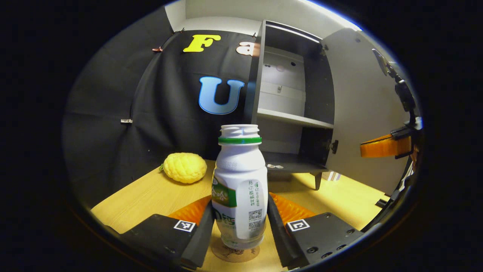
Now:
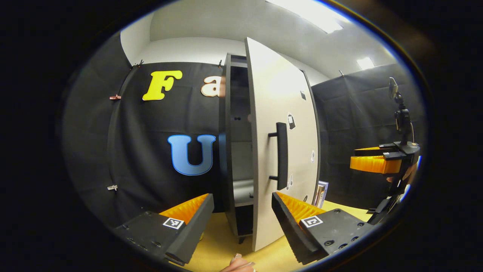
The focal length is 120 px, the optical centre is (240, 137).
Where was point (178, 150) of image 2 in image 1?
[207, 89]
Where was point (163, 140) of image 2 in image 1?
[195, 80]
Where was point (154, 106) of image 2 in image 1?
[192, 56]
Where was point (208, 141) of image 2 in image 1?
[237, 85]
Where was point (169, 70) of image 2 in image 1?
[209, 34]
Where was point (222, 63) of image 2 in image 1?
[255, 35]
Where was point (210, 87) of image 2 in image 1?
[244, 49]
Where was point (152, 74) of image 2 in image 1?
[194, 36]
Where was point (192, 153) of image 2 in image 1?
[219, 93]
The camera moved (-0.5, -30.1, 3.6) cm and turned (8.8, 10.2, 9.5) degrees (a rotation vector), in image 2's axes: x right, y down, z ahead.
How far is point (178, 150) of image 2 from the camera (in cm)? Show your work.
Match in image 1: (207, 89)
Lens distortion: too large to triangulate
Depth ≈ 71.4 cm
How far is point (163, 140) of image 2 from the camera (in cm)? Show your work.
Match in image 1: (195, 80)
Lens distortion: too large to triangulate
Depth ≈ 68.7 cm
